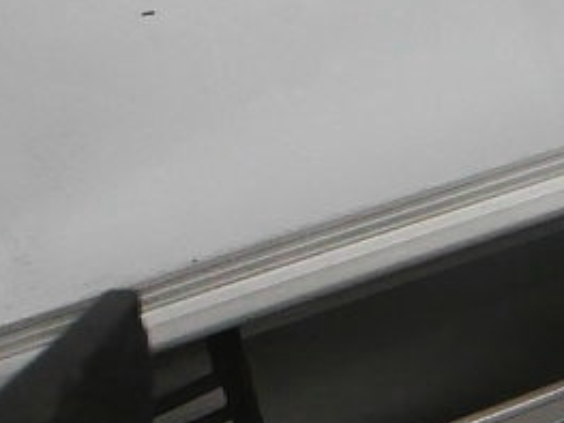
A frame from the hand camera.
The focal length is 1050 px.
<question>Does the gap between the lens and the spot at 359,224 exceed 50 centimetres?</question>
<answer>No.</answer>
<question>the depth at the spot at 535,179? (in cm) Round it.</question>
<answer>29 centimetres.</answer>
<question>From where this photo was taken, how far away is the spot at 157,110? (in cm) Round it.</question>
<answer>26 centimetres.</answer>
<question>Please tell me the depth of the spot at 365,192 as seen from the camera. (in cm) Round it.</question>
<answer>28 centimetres.</answer>
